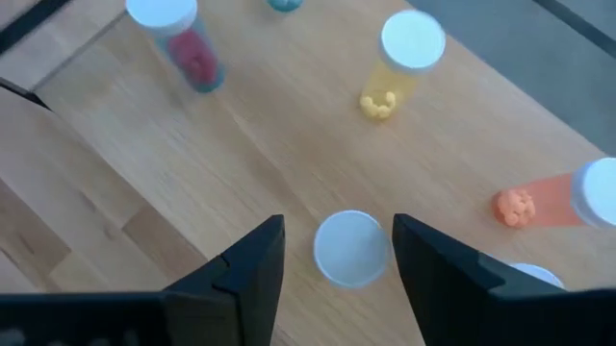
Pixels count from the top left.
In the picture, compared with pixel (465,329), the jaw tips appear higher.
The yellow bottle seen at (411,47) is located 7.6 cm from the end effector's fingertips.
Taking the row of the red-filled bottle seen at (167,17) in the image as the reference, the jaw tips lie below it.
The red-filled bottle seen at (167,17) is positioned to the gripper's left.
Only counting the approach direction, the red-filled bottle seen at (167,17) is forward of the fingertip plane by 3.9 cm.
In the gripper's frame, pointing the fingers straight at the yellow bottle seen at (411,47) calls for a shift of 2.8 cm right and 5.9 cm up.
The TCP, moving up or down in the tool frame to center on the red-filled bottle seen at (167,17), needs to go 7.0 cm up.
